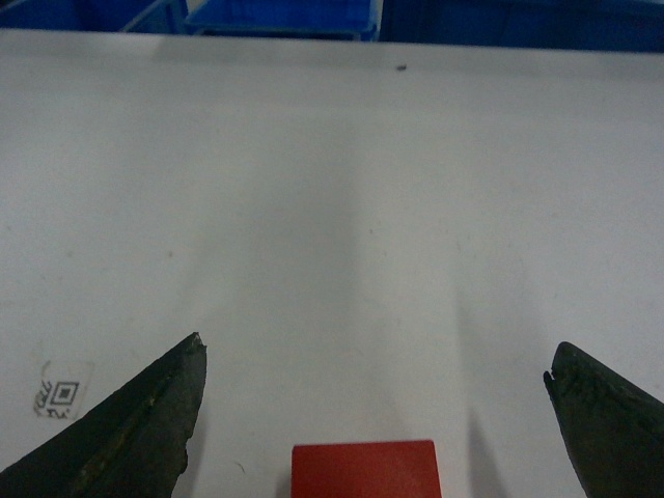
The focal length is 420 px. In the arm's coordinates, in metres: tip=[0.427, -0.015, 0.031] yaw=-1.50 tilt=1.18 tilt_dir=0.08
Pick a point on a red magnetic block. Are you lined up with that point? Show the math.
Red magnetic block: pixel (399, 469)
Where the gripper would land, going straight down: (369, 414)
Offset right in the image ≈ 0.005 m
Offset up in the image ≈ -0.022 m
Image right, in the arm's axes = (cos(yaw), sin(yaw)) = (cos(-1.50), sin(-1.50)) = (0.071, -0.997)
Image up, in the arm's axes = (-sin(yaw), cos(yaw)) = (0.997, 0.071)
Move = offset right × image right + offset up × image up = 0.005 × (0.071, -0.997) + (-0.022) × (0.997, 0.071) = (-0.022, -0.007) m
Target = tip + move = (0.427, -0.015) + (-0.022, -0.007) = (0.405, -0.022) m
Length of the move = √((-0.022)² + (-0.007)²) = 0.023 m
Lined up (within 0.02 m)? 0.023 ≥ 0.02, so no
